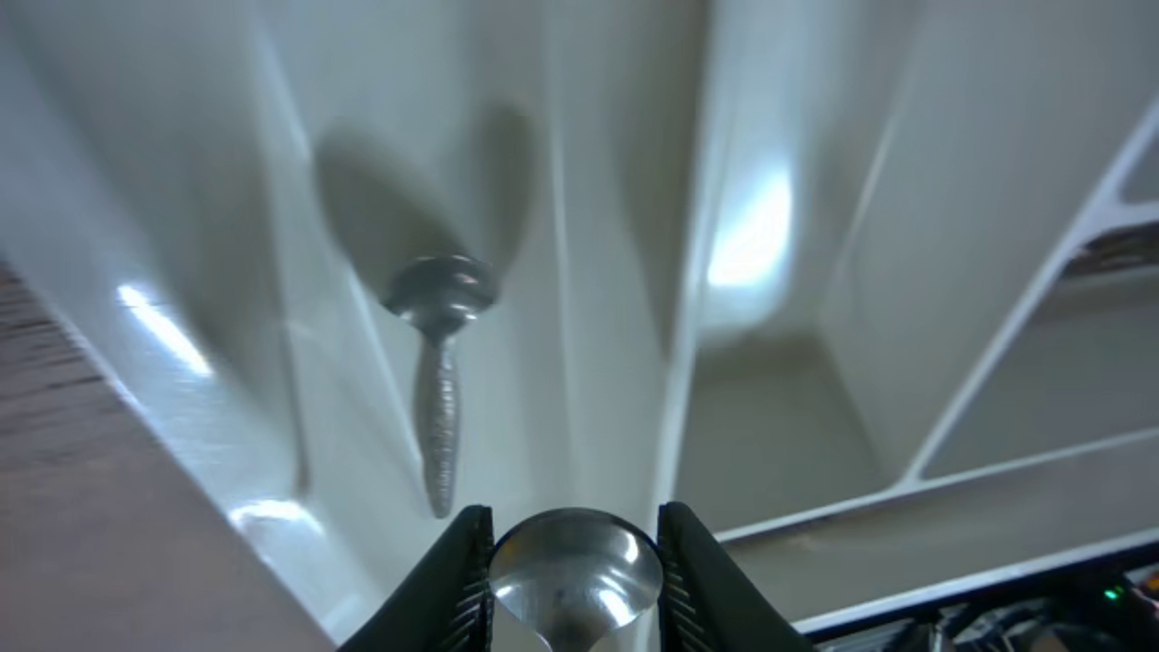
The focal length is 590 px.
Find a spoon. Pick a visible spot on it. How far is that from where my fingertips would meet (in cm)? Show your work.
Where the fingertips would meet: at (575, 535), depth: about 9.5 cm
Spoon: at (576, 571), depth: about 8.8 cm
Ahead = object depth - fingertip depth = 8.8 - 9.5 = -0.7 cm
Right of the fingertips: about 0.0 cm
Down from the fingertips: about 0.3 cm
Straight-line distance = sqrt(ahead^2 + right^2 + down^2) = sqrt((-0.7)^2 + 0.0^2 + 0.3^2) = 0.8 cm
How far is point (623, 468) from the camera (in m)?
0.205
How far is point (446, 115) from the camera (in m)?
0.116
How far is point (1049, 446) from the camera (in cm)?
19.0
